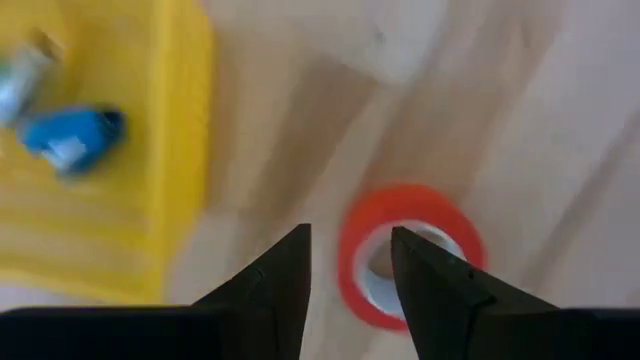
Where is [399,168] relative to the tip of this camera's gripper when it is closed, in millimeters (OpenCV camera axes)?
(24, -26, 36)

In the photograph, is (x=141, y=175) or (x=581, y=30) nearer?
(x=581, y=30)

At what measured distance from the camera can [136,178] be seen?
15.5 cm

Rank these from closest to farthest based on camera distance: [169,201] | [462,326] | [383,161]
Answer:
[462,326]
[169,201]
[383,161]

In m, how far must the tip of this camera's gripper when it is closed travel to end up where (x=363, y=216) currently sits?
0.035

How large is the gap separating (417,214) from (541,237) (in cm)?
6.5

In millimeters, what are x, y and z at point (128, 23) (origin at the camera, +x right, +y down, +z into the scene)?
(-84, -69, 139)

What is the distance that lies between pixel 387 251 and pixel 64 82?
167 millimetres

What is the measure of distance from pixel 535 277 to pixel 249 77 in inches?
6.38

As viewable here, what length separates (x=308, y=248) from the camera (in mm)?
91

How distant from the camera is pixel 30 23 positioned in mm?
140

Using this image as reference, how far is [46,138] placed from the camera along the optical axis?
0.131m

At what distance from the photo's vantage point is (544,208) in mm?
144

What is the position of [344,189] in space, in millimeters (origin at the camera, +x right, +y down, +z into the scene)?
(10, 3, 150)

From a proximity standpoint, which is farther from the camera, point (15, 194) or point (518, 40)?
point (15, 194)

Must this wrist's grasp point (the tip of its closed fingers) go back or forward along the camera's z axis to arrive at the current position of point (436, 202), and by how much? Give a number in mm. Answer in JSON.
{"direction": "forward", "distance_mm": 29}

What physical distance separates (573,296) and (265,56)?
181mm

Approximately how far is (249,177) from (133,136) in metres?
0.057

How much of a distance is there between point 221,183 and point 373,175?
2.82 inches

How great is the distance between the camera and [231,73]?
141 millimetres

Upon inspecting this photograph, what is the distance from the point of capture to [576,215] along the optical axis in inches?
5.66

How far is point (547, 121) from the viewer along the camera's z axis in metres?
0.135

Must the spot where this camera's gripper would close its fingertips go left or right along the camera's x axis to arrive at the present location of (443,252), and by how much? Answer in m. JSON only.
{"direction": "right", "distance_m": 0.021}

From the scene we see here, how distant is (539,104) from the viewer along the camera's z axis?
0.439ft

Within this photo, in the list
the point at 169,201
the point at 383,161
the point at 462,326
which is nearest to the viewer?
the point at 462,326

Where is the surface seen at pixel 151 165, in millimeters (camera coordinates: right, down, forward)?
(-81, -8, 152)

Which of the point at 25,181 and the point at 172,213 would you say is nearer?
the point at 172,213
